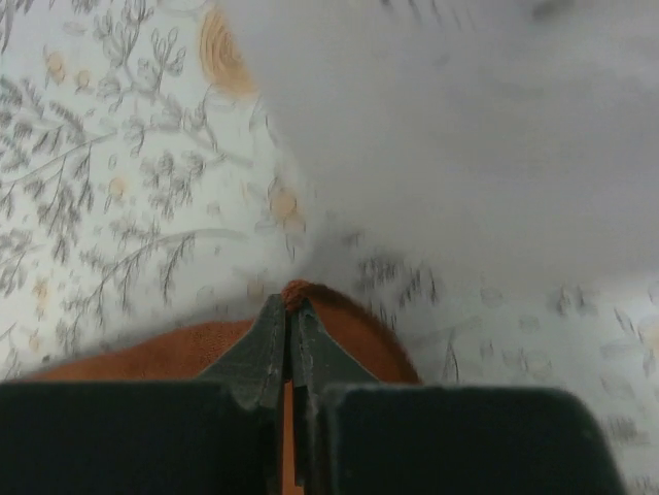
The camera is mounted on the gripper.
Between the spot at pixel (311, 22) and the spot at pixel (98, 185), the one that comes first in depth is the spot at pixel (311, 22).
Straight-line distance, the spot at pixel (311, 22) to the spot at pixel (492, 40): 64mm.
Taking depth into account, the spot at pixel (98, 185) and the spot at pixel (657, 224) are 233mm apart.
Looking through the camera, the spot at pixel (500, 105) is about 151mm away.
